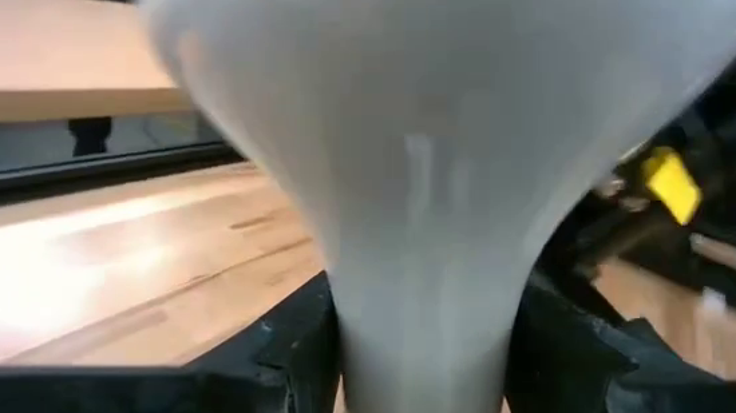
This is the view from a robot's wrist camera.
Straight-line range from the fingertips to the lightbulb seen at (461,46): 7 cm.
